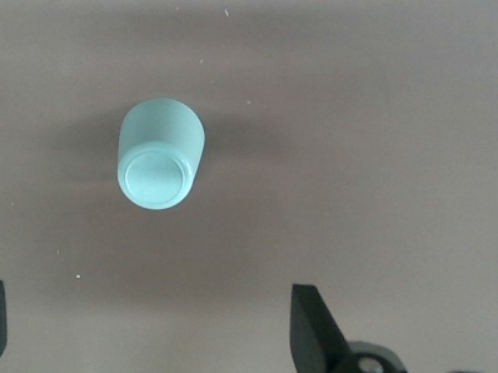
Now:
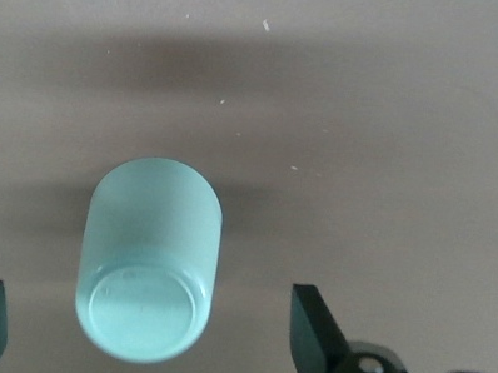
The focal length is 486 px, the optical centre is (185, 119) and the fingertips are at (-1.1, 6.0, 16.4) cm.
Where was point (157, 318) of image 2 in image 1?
[163, 183]
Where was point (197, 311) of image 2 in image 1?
[185, 179]
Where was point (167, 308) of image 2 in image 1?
[169, 177]
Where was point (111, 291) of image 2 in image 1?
[138, 166]
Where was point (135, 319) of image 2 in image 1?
[151, 183]
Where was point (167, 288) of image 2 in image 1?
[169, 165]
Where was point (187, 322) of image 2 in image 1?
[179, 185]
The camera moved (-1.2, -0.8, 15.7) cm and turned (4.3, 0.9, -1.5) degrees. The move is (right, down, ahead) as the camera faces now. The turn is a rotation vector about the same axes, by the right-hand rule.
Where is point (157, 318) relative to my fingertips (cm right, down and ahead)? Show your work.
Match in image 1: (163, 183)
Lens distortion: small
With the camera's turn undone = (163, 183) rotated by (-4.3, -0.9, 1.5) degrees = (153, 220)
Shift in y = 220 - 318 = -98 px
Pixels from centre = 220 - 119 = 101 px
Depth = (focal length * move down - pixels from centre * move ahead) / shift = (486 * (-0.8) - 101 * 15.7) / (-98) = (-388.8 - 1585.7) / (-98) = -1974.5 / (-98) = 20.1 cm
Right of the camera = (x - centre x) * depth / focal length = (157 - 185) * 20.1 / 486 = -1.2 cm
Down from the camera = (y - centre y) * depth / focal length = (318 - 119) * 20.1 / 486 = 8.2 cm
From the fingertips = (right, down, depth) - fingertips = (-1.2, 8.2, 20.1) - (-1.1, 6.0, 16.4) = (-0.1, 2.2, 3.7) cm
Between the fingers? no
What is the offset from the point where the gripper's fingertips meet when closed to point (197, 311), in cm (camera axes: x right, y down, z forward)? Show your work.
Match in image 1: (185, 179)
Lens distortion: small
With the camera's turn undone = (185, 179) rotated by (-4.3, -0.9, 1.5) degrees = (175, 216)
Shift in y = 216 - 311 = -95 px
Pixels from centre = 216 - 119 = 97 px
Depth = (focal length * move down - pixels from centre * move ahead) / shift = (486 * (-0.8) - 97 * 15.7) / (-95) = (-388.8 - 1522.9) / (-95) = -1911.7 / (-95) = 20.1 cm
Right of the camera = (x - centre x) * depth / focal length = (197 - 185) * 20.1 / 486 = 0.5 cm
Down from the camera = (y - centre y) * depth / focal length = (311 - 119) * 20.1 / 486 = 7.9 cm
From the fingertips = (right, down, depth) - fingertips = (0.5, 7.9, 20.1) - (-1.1, 6.0, 16.4) = (1.6, 1.9, 3.7) cm
Between the fingers? no
